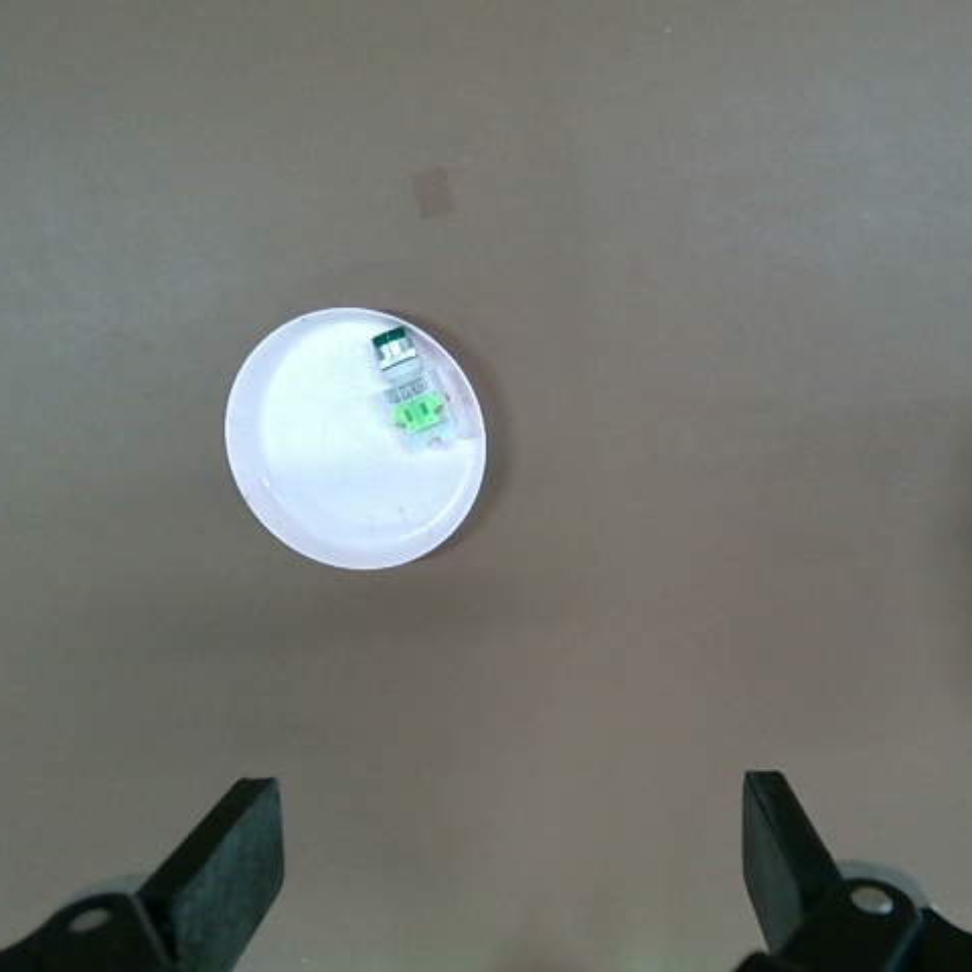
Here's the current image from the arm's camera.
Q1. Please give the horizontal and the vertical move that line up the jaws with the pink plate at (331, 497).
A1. 16.4 cm to the left, 2.4 cm up

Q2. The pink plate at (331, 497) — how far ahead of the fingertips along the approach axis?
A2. 41.5 cm

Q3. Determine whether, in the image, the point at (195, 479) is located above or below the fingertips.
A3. above

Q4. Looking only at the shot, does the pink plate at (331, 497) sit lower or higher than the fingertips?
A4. higher

